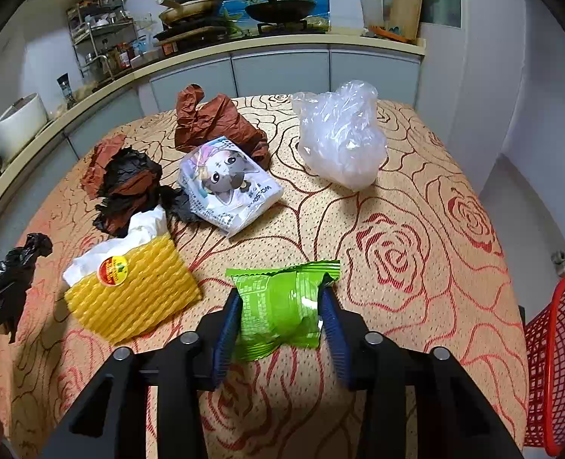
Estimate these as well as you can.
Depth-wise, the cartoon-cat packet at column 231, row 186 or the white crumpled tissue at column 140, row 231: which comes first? The white crumpled tissue.
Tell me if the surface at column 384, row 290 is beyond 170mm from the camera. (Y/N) N.
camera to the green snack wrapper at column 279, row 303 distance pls 105mm.
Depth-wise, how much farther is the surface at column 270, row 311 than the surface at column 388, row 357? 41mm.
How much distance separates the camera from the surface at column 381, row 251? 142mm.
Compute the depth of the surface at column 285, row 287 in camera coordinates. 109mm.
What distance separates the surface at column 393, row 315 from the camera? 114mm.
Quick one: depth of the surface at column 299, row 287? 109mm.
